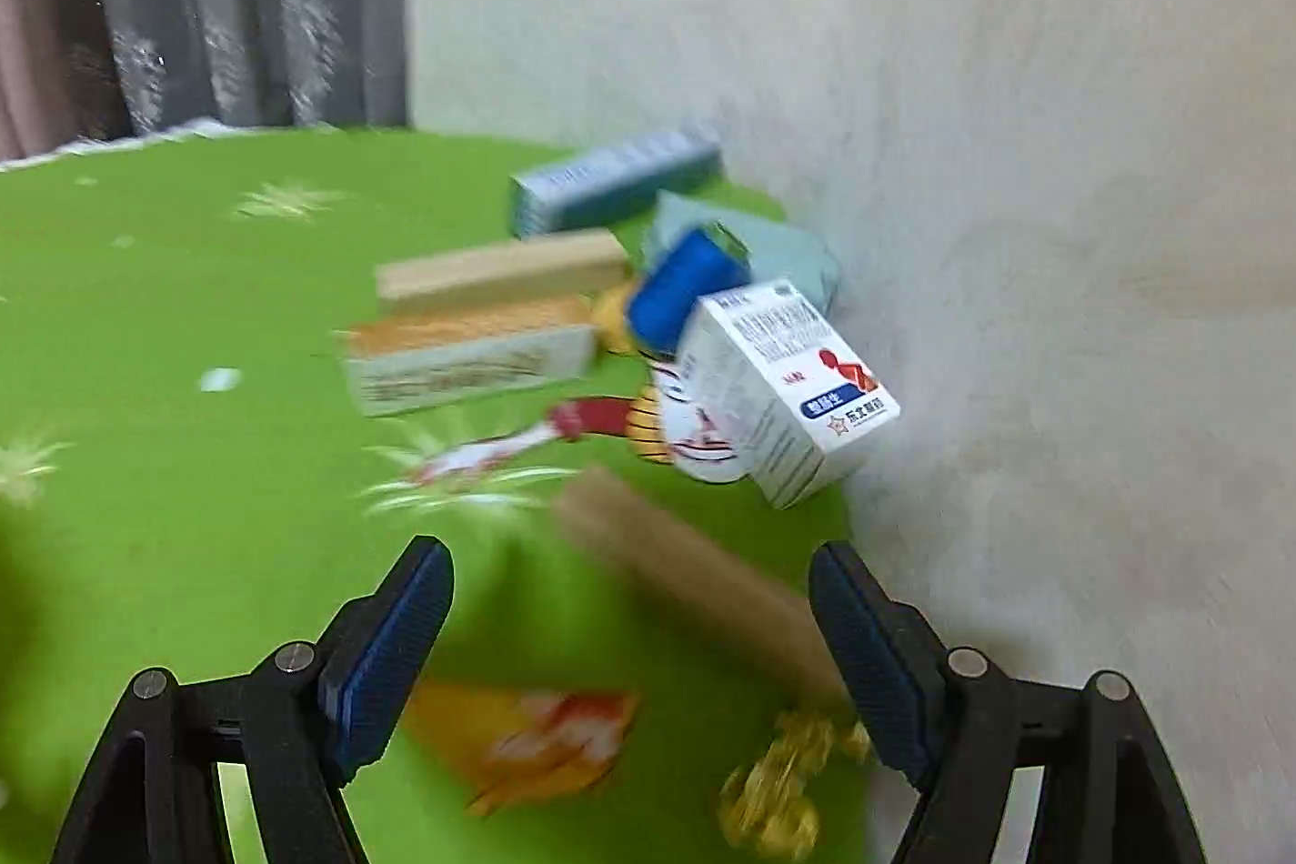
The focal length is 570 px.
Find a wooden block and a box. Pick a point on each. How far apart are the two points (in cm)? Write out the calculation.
Wooden block: at (604, 517), depth: about 15.7 cm
Box: at (786, 389), depth: about 16.5 cm
Offset in the image plane: about 6.5 cm
Depth offset = 16.5 - 15.7 = 0.8 cm
Total distance = sqrt(offset in the image plane^2 + depth offset^2) = sqrt(6.5^2 + 0.8^2) = 6.5 cm
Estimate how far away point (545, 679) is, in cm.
14.0
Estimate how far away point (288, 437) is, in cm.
16.8
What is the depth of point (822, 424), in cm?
16.4
